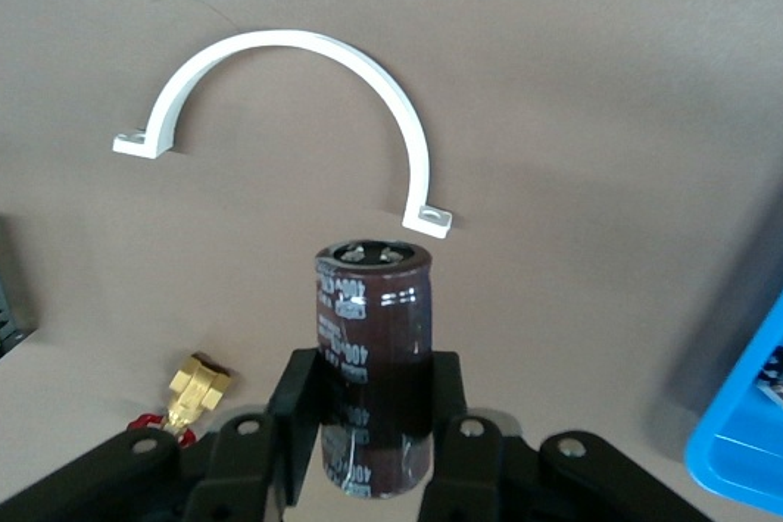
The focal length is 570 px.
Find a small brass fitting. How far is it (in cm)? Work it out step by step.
Pixel: (199, 390)
Edges: (171, 382), (211, 409)
Apparent size = sqrt((211 - 171)**2 + (409 - 382)**2) = 48 px
Actual size ~ 3.2 cm
Distance from the camera = focal length * actual size / apparent size = 570 * 3.2 / 48 = 38.0 cm
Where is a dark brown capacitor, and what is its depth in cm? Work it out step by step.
Pixel: (374, 363)
Edges: (373, 240), (373, 497)
Apparent size = 497 - 240 = 257 px
Actual size ~ 6.4 cm
Distance from the camera = focal length * actual size / apparent size = 570 * 6.4 / 257 = 14.2 cm
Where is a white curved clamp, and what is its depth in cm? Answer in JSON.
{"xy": [293, 40], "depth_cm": 29.9}
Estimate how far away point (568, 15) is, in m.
0.308
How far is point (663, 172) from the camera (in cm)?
33.2
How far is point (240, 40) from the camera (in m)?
0.300
